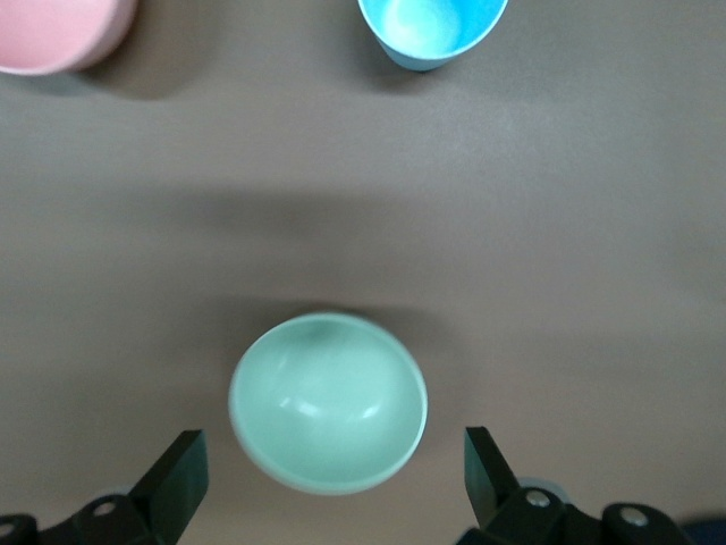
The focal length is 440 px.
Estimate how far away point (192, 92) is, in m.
0.298
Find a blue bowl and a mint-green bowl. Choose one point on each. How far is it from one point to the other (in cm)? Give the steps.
Blue bowl: pixel (422, 34), depth ≈ 27.8 cm
Mint-green bowl: pixel (329, 405), depth ≈ 34.2 cm
Offset across the image ≈ 26.3 cm
Depth offset = 34.2 - 27.8 = 6.4 cm
Total distance = √(offset across the image² + depth offset²) = √(26.3² + 6.4²) = 27.1 cm
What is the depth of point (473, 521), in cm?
36.7
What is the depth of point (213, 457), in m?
0.364
